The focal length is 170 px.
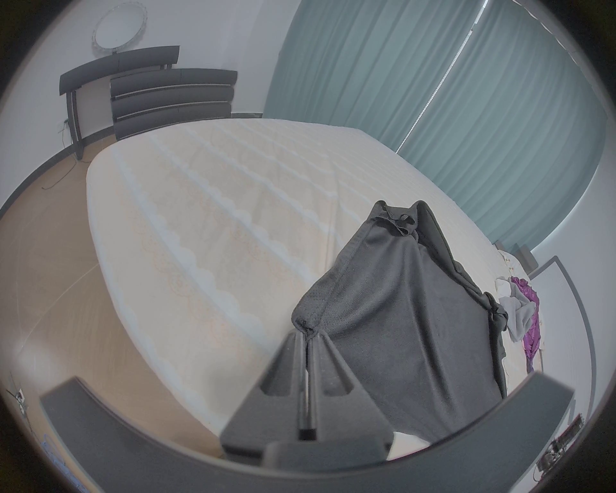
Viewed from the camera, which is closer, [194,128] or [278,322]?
[278,322]

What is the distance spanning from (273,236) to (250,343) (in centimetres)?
11.1

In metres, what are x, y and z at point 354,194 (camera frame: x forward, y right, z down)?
(0.316, 0.092, -0.103)

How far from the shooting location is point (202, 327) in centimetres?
11.0

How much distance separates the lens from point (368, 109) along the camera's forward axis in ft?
3.88

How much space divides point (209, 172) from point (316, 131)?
520 millimetres

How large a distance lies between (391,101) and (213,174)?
1.64 meters

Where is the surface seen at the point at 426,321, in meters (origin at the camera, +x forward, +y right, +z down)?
(0.164, 0.144, 0.091)

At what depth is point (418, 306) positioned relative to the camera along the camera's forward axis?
0.18m

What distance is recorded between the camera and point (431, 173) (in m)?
1.19

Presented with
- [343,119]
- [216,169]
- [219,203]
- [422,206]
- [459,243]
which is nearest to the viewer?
[219,203]

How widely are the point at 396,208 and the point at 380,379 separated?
278 millimetres

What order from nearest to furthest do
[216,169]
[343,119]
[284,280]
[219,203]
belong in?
[284,280]
[219,203]
[216,169]
[343,119]

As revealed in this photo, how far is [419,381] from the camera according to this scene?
0.12m

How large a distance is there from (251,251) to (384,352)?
16.6cm

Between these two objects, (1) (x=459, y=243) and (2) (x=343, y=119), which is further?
(2) (x=343, y=119)

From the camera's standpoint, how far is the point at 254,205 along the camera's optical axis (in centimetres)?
20.3

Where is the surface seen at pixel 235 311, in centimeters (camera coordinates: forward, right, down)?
(12.7, -6.0, 5.4)

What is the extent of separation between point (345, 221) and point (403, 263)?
4.14 inches

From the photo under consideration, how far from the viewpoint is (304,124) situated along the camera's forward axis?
0.58 meters

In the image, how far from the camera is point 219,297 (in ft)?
0.42

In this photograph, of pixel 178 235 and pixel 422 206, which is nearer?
pixel 178 235

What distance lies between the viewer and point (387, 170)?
0.56 metres
